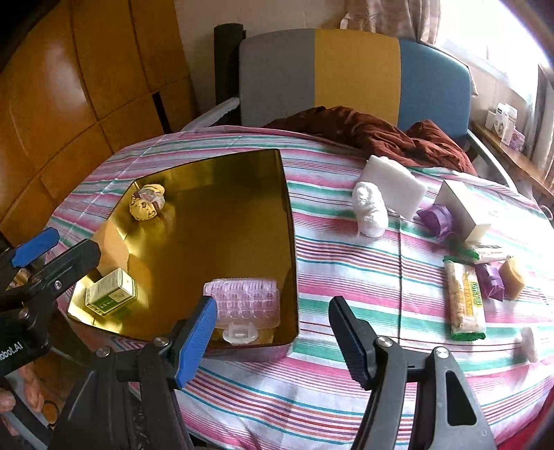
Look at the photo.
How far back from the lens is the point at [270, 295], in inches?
6.7 in

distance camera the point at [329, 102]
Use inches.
30.1 in

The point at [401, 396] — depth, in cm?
4.4 cm

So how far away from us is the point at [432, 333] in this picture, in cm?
16.1 cm

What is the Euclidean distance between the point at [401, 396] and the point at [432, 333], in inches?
7.1 in

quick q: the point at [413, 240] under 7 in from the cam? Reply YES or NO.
NO

